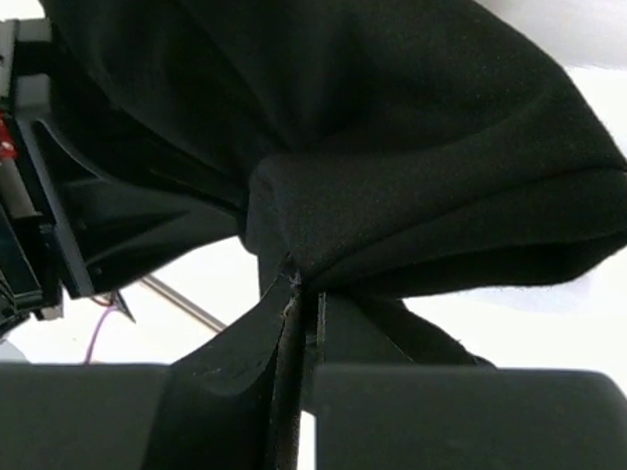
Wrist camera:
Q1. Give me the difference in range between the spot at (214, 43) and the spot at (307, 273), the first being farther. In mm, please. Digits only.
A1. 88

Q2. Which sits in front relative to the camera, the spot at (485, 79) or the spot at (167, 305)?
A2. spot at (485, 79)

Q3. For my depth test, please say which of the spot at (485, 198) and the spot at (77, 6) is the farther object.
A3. spot at (77, 6)

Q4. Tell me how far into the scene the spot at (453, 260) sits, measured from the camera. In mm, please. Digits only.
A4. 131

